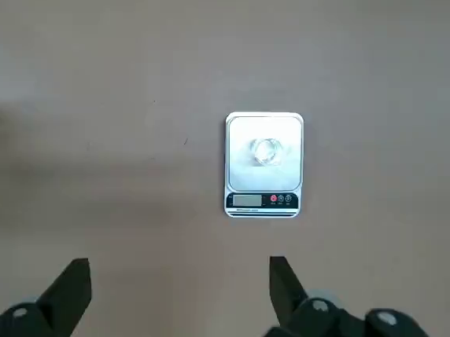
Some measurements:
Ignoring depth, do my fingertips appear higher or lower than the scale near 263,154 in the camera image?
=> The fingertips are lower in the camera image.
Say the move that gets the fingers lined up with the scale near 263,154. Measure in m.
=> Needs 0.126 m to the right and 0.003 m up to point at the scale near 263,154.
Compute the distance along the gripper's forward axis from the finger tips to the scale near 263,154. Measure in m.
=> Approximately 0.411 m.
